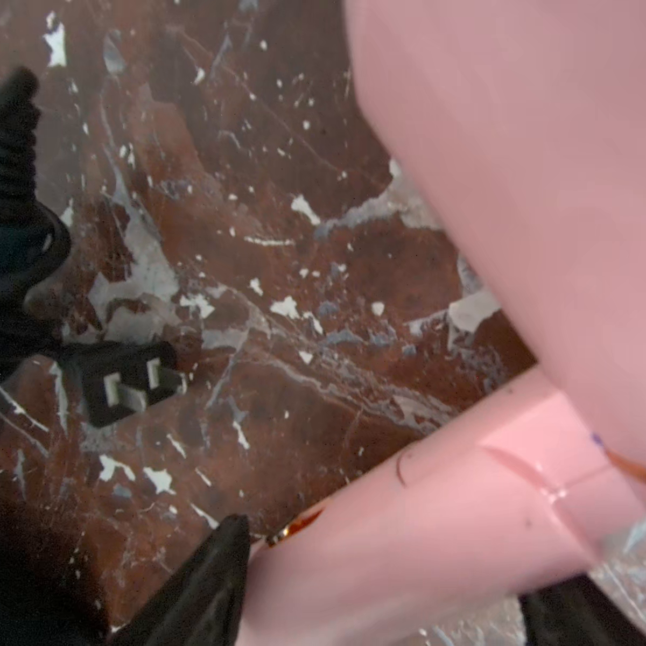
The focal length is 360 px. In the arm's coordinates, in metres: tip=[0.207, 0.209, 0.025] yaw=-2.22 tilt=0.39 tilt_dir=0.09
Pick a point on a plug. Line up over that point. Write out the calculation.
Plug: at (127, 375)
Going straight down, the gripper lands at: (394, 488)
Offset right in the picture: about -0.080 m
Offset up in the picture: about 0.033 m
Picture right, in the arm's axes = (cos(yaw), sin(yaw)) = (cos(-2.22), sin(-2.22)) = (-0.605, -0.797)
Picture up, in the arm's axes = (-sin(yaw), cos(yaw)) = (0.797, -0.605)
Move = offset right * picture right + offset up * picture up = -0.080 * (-0.605, -0.797) + 0.033 * (0.797, -0.605) = (0.075, 0.044) m
Target = tip + move = (0.207, 0.209) + (0.075, 0.044) = (0.282, 0.253) m
Distance to move = sqrt(0.075^2 + 0.044^2) = 0.087 m
Lined up to begin with (within 0.02 m)? 0.087 >= 0.02, so no
